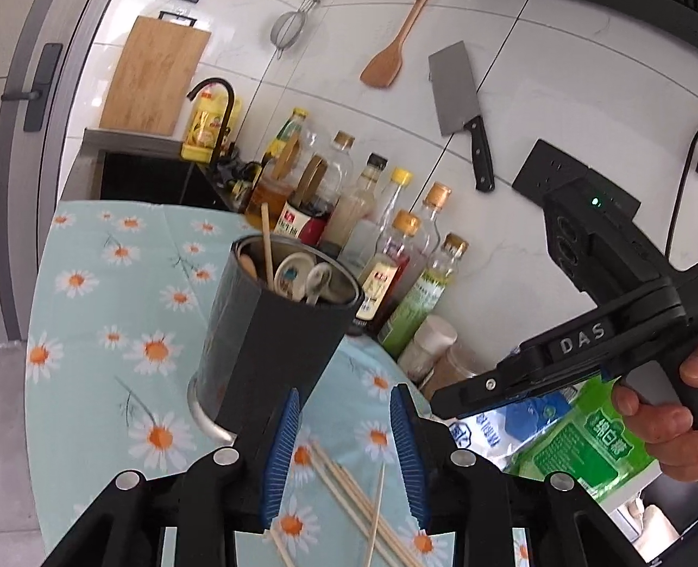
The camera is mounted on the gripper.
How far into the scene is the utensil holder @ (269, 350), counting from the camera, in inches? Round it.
Approximately 9 inches.
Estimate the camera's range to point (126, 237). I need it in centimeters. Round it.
It's 45 centimeters away.
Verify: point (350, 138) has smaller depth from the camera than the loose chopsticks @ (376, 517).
Nope.
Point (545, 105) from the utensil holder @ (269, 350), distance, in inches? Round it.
They're about 19 inches apart.
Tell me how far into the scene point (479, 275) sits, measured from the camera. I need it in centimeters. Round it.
The camera is 47 centimeters from point (479, 275).
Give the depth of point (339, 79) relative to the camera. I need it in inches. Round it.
That's 27 inches.
